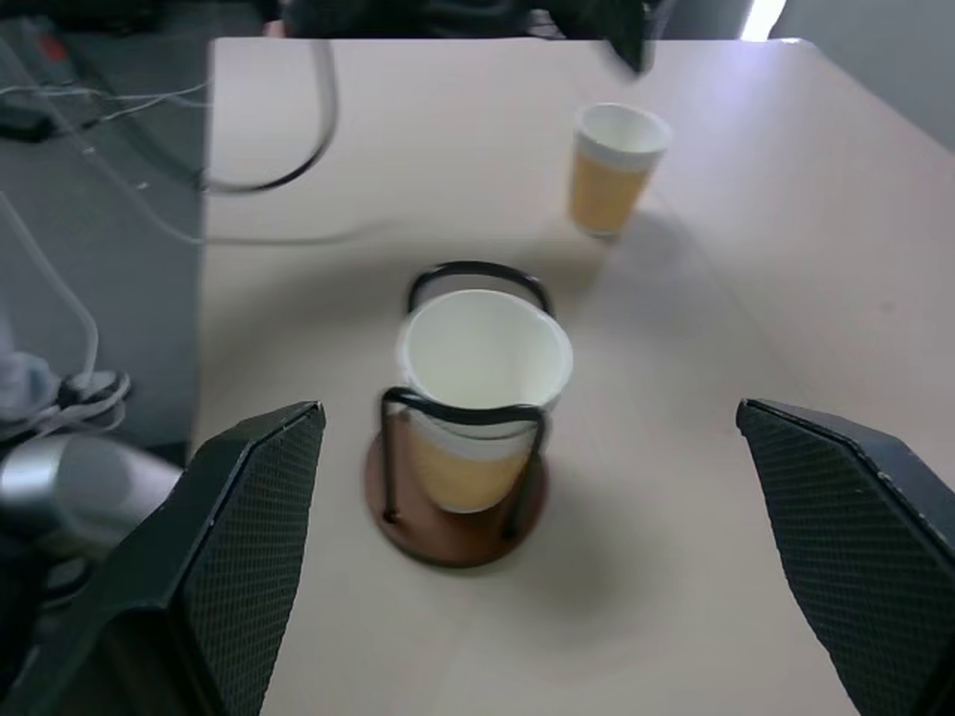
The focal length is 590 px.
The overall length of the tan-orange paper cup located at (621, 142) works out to 0.100 m.
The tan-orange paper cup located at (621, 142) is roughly 0.059 m across.
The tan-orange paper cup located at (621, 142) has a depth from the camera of 0.467 m.
